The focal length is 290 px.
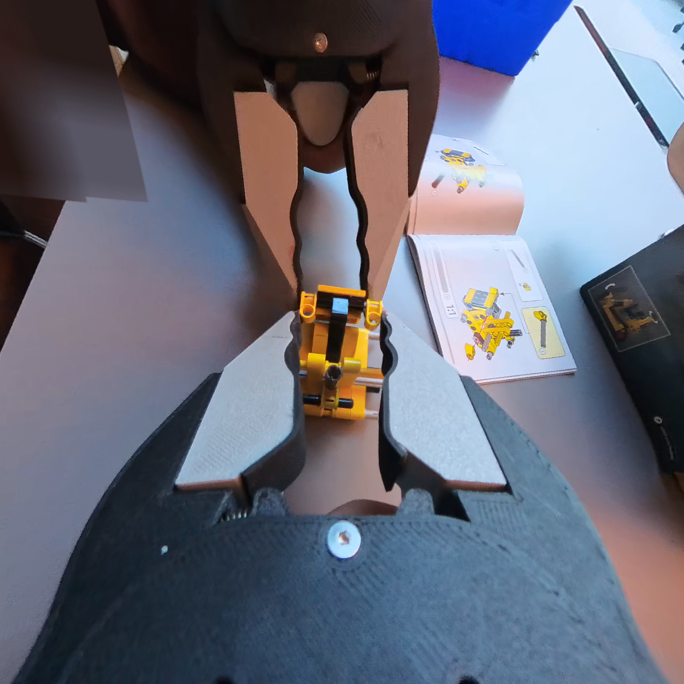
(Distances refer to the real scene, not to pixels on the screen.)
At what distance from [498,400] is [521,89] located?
389 millimetres

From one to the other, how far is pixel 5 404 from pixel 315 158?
0.656ft

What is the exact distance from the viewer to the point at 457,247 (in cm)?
22.1

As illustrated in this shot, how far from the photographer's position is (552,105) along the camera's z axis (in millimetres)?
340

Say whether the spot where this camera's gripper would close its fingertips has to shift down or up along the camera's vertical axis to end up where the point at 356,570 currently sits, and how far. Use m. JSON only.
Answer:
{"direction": "down", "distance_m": 0.051}

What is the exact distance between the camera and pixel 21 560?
0.388 ft

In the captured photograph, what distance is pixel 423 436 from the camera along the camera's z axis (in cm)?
7.3

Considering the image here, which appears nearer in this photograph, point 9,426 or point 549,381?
point 9,426

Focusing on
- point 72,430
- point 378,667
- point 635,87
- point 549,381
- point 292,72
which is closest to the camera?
point 378,667

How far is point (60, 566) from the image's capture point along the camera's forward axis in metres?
0.120

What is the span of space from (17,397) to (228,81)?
0.173m

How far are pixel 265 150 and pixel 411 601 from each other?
0.151 m

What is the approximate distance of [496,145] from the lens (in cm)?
28.9

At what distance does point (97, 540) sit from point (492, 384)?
19.9 centimetres

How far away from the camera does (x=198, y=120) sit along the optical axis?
0.228 meters

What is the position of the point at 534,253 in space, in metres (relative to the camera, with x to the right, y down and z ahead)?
(0.162, -0.074, 0.242)

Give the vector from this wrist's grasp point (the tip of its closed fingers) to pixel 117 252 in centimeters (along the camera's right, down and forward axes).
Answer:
(-13.7, -4.0, 2.3)

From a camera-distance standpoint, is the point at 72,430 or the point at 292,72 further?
the point at 72,430

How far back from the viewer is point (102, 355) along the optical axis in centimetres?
15.3

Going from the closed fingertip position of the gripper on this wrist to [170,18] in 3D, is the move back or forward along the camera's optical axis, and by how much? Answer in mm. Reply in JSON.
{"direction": "forward", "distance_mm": 41}

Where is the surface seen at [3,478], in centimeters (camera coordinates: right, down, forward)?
(-14.9, 6.0, 12.6)

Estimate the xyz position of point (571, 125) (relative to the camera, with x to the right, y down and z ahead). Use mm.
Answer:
(264, -249, 330)

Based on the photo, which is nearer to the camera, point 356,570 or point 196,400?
point 356,570

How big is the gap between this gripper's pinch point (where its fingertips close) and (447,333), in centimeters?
8.4

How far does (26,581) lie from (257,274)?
0.174m

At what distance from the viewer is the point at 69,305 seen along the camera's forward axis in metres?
0.159

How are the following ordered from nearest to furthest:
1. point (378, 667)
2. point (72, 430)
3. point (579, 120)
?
point (378, 667)
point (72, 430)
point (579, 120)
